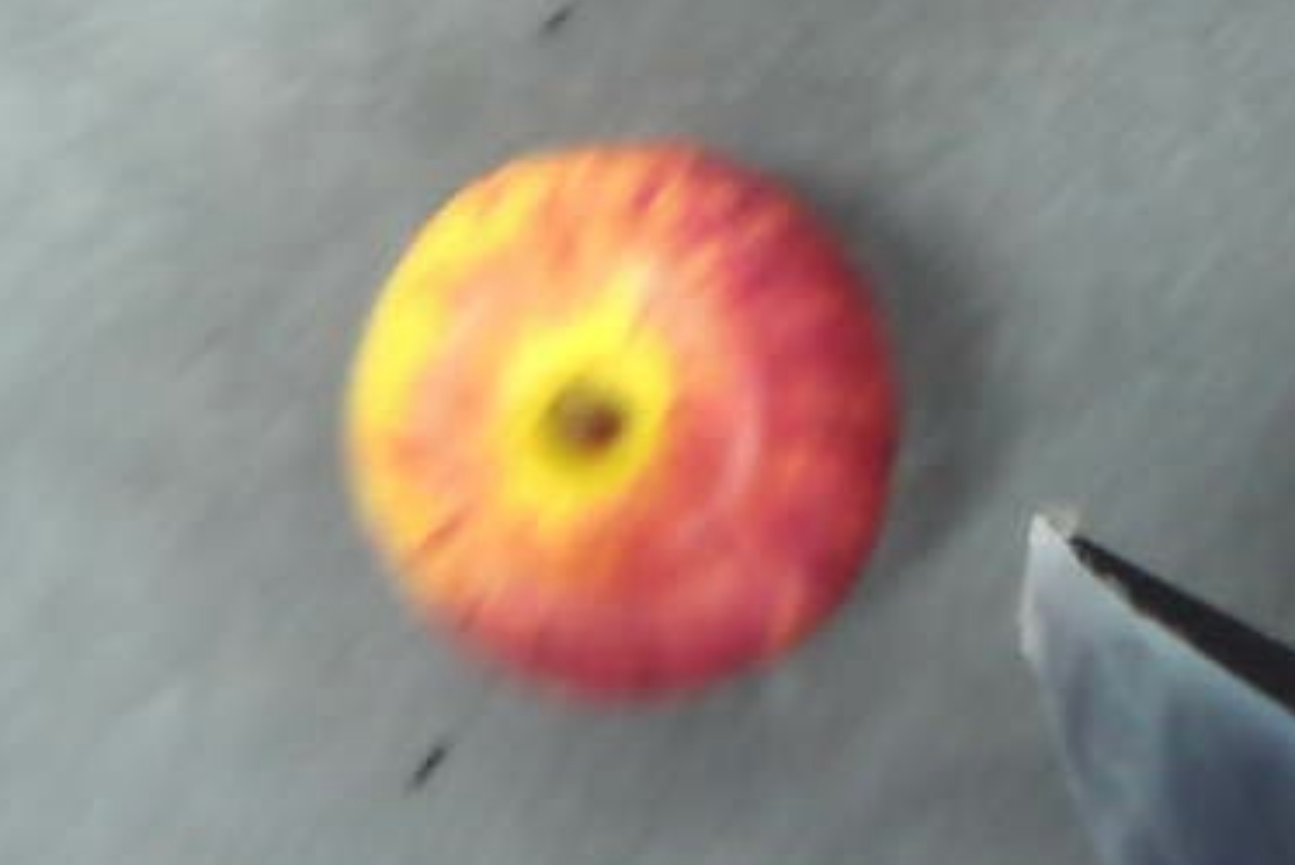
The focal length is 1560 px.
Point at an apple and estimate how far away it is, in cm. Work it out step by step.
Pixel: (626, 408)
Edges: (619, 147), (619, 696)
Span in the image = 696 - 147 = 549 px
True span ~ 6.9 cm
Depth = focal length * true span / span in the image = 1560 * 6.9 / 549 = 19.6 cm
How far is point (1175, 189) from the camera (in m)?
0.24
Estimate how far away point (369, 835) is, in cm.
23.9
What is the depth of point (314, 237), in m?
0.26
